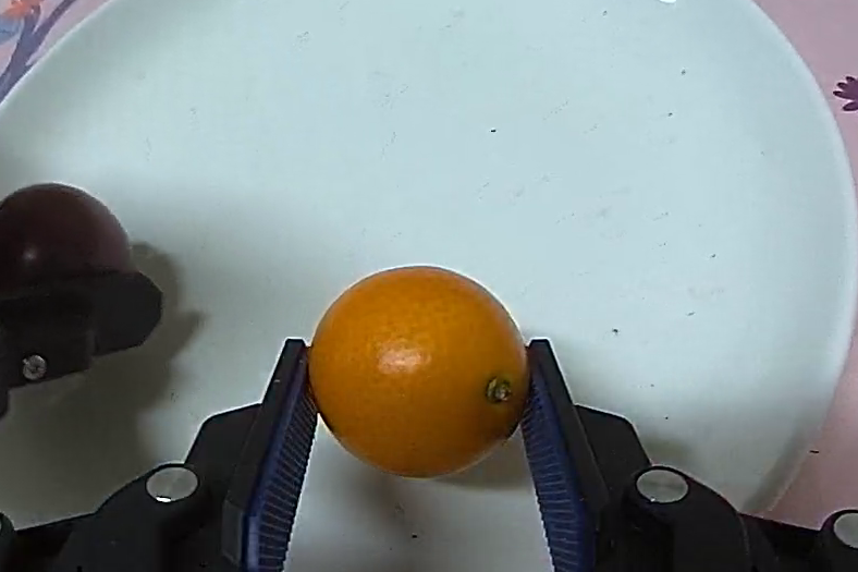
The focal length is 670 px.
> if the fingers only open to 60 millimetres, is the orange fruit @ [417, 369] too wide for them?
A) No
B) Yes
A
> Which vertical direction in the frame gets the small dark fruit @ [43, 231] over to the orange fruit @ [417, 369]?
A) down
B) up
A
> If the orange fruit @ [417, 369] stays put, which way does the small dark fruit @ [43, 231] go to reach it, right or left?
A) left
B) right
B
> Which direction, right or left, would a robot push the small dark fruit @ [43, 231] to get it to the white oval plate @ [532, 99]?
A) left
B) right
B
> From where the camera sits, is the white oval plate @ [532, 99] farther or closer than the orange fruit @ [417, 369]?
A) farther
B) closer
A
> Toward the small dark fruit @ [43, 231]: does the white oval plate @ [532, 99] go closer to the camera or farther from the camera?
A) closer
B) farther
A
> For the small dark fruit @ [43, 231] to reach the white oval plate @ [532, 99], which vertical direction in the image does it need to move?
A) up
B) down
A
